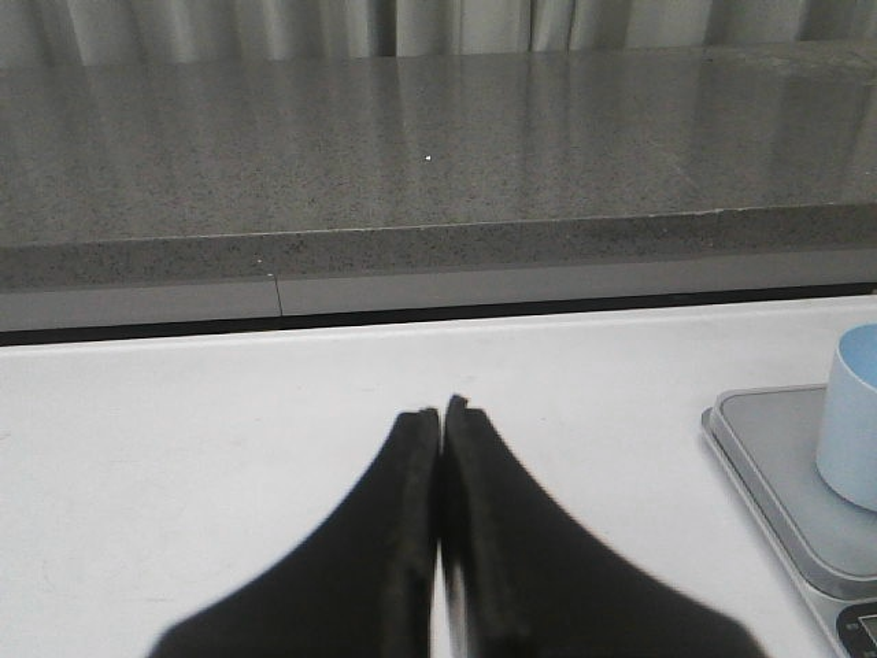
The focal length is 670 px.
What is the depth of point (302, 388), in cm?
52.8
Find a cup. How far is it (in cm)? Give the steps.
Location: (853, 436)
Edges: (846, 331), (846, 501)
Size in the image = 501 - 331 = 170 px
True size ≈ 9.4 cm
Distance = focal length × true size / size in the image = 670 × 9.4 / 170 = 37.0 cm
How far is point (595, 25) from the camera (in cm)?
111.9
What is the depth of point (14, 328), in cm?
58.4
